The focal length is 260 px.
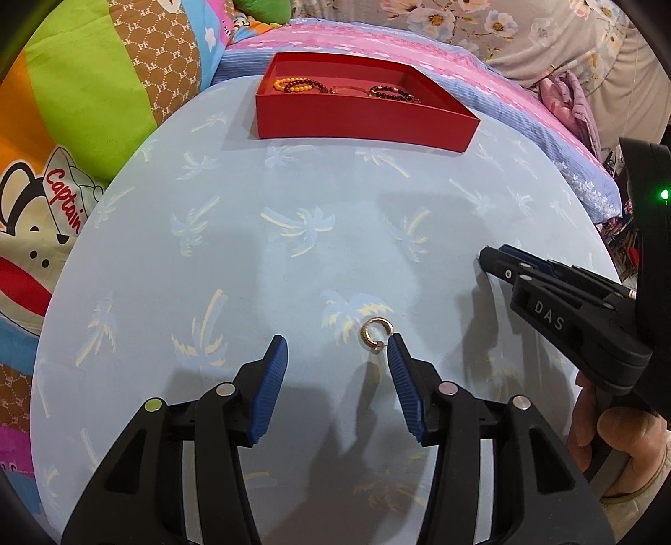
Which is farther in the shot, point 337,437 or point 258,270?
point 258,270

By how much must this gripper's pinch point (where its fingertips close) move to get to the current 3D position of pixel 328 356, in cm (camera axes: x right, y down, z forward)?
(-0.3, 1.0, 0.1)

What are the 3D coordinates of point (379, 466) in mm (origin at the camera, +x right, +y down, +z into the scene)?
(22, 99, 103)

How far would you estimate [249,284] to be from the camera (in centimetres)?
14.7

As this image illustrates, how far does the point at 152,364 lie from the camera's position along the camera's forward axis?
11.3 cm

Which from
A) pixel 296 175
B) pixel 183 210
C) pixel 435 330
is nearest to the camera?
pixel 435 330

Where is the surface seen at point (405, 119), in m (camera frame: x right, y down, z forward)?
(0.071, -0.155, 0.222)

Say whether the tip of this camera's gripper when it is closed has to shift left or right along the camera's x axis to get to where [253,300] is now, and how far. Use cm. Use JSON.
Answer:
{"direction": "left", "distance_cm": 4.7}

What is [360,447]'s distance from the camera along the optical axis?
4.24 inches

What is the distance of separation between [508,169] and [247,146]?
32.0 centimetres

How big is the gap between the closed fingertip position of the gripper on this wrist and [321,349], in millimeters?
10

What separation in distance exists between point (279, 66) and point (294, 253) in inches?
14.89

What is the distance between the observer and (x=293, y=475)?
97 mm

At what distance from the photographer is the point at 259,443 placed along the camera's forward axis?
10.3cm

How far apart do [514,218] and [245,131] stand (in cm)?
29.3

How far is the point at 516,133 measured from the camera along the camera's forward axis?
366 millimetres

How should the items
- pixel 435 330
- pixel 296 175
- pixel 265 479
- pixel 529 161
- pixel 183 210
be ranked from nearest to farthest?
pixel 265 479 → pixel 435 330 → pixel 183 210 → pixel 296 175 → pixel 529 161

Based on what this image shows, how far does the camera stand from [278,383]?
0.326 ft

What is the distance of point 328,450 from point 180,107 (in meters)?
0.429

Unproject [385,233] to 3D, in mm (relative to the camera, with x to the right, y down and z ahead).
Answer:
(35, -28, 179)

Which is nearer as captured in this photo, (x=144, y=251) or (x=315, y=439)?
(x=315, y=439)

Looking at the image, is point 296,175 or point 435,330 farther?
point 296,175

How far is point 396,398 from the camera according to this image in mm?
123

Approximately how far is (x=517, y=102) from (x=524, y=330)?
0.732 m

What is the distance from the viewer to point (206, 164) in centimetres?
20.0

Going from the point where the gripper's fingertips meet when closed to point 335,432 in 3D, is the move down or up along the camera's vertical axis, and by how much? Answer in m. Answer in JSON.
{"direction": "down", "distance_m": 0.045}

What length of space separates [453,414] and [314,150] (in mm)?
230
